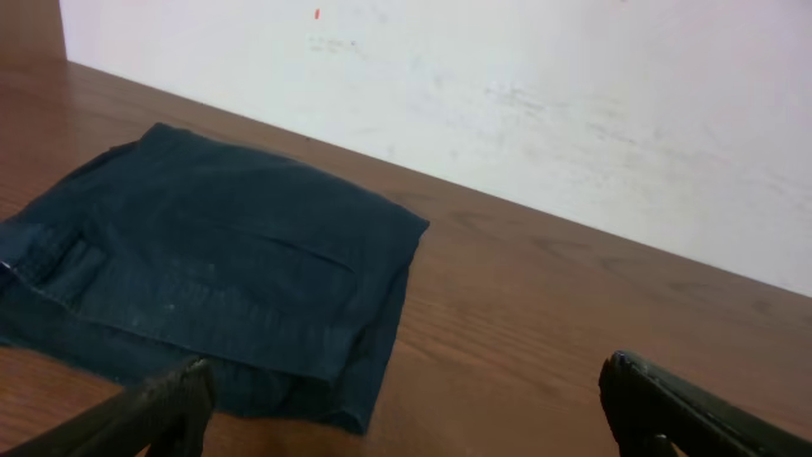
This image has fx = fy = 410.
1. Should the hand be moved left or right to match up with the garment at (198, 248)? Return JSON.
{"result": "left"}
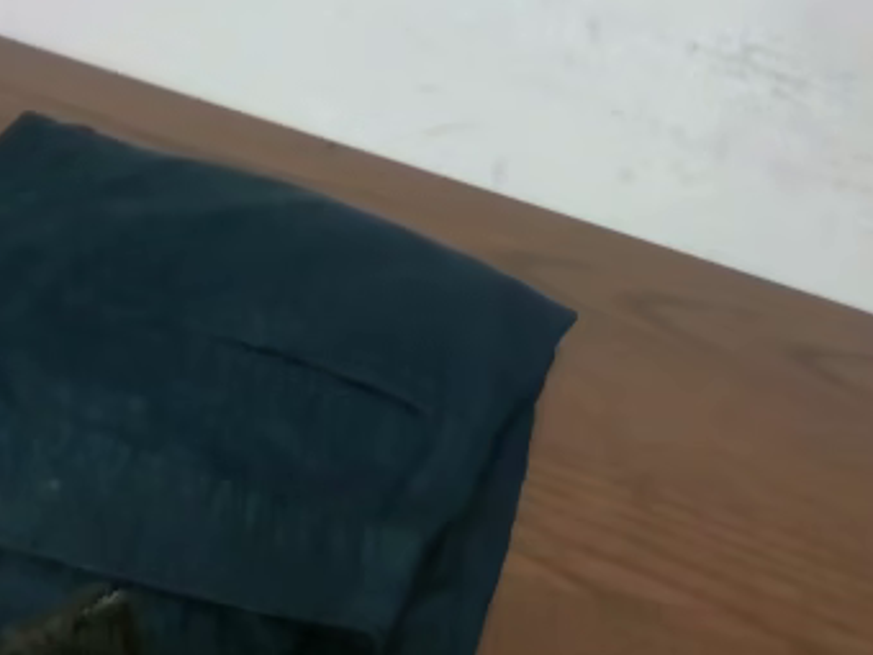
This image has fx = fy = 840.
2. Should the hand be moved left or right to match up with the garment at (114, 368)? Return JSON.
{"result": "left"}
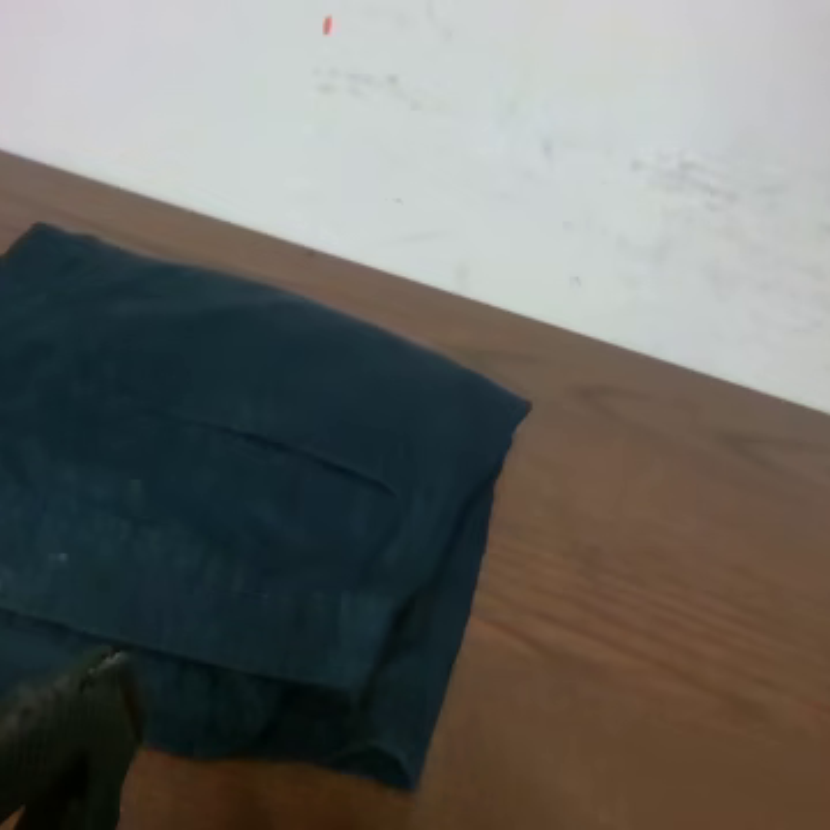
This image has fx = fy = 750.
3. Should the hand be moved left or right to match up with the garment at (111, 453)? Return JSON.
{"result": "left"}
